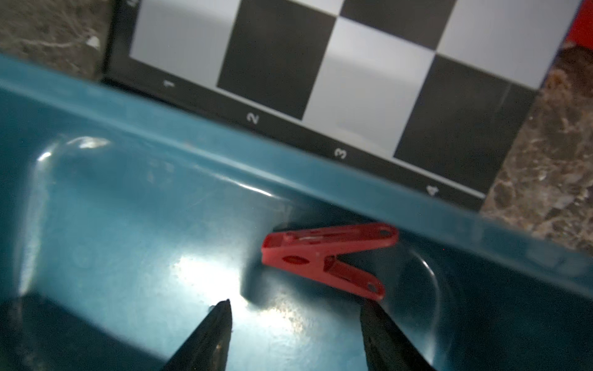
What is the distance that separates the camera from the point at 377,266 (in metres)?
0.098

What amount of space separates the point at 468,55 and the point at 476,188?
3.8cm

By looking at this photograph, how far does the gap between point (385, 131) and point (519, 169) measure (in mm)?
74

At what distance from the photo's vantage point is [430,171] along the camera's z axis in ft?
0.227

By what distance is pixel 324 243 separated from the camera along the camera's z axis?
3.36 inches

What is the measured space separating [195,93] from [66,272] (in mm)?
125

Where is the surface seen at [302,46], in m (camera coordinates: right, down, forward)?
(0.002, -0.042, 0.069)

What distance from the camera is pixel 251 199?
10.0 cm

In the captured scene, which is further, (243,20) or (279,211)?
(279,211)

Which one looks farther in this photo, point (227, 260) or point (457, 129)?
point (227, 260)

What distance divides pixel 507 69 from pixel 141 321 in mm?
185

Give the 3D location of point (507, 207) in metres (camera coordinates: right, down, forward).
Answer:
(0.095, 0.009, 0.096)

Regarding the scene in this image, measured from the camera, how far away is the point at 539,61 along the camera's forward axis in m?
0.064

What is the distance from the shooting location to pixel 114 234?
108 mm

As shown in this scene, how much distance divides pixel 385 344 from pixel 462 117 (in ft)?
0.241

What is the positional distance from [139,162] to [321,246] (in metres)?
0.096

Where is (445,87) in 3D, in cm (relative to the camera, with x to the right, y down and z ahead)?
(4.6, -2.8, 6.7)

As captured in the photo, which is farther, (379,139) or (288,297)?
(288,297)

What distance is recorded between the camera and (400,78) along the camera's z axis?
0.221 feet

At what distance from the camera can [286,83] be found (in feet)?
0.231

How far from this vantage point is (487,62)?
0.213 feet
